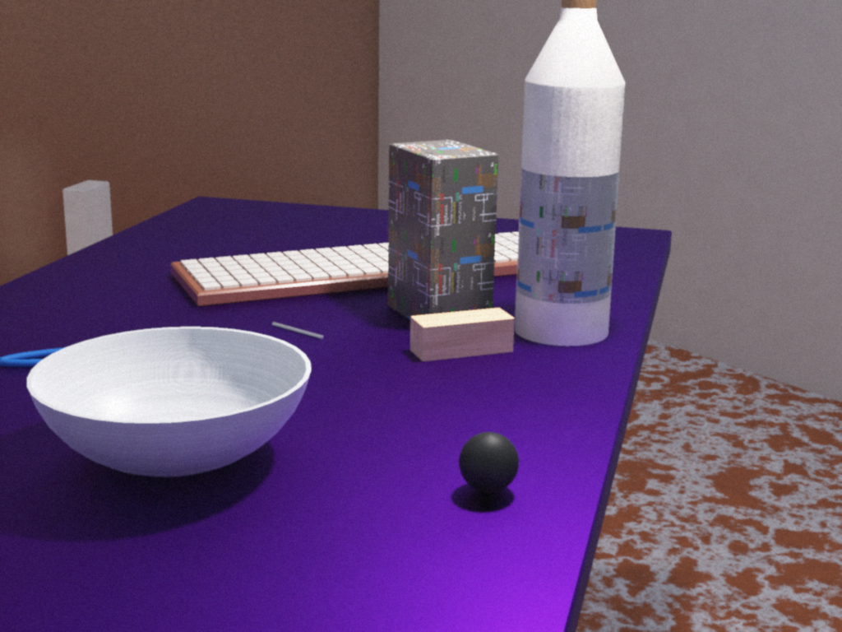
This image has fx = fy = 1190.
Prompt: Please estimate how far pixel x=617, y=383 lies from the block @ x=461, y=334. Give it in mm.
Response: Roughly 143 millimeters

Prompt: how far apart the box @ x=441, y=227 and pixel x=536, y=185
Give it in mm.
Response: Roughly 97 millimeters

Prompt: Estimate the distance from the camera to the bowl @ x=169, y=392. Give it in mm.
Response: Roughly 900 millimeters

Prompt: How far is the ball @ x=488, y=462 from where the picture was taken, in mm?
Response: Roughly 766 millimeters

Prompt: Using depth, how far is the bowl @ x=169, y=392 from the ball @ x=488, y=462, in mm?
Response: Roughly 272 millimeters

